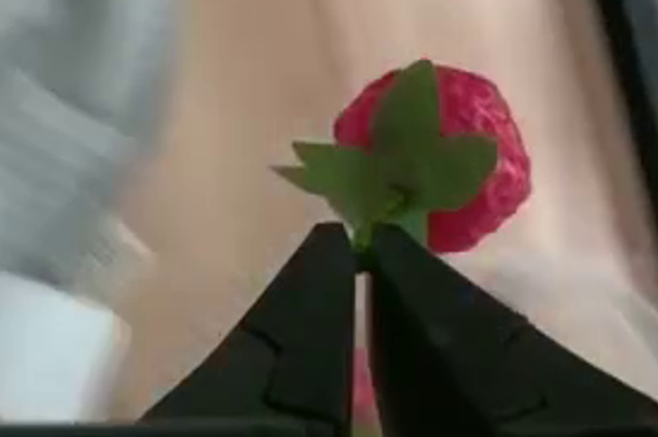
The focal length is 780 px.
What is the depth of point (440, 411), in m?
0.068
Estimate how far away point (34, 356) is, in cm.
20.5
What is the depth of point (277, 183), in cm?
25.7
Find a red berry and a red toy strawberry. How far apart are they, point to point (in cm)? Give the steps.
Red berry: at (474, 106), depth ≈ 12.2 cm
Red toy strawberry: at (426, 164), depth ≈ 12.2 cm
Gap in the image plane ≈ 1.2 cm
Depth gap = 12.2 − 12.2 = 0.0 cm
Distance = √(gap in the image plane² + depth gap²) = √(1.2² + 0.0²) = 1.2 cm
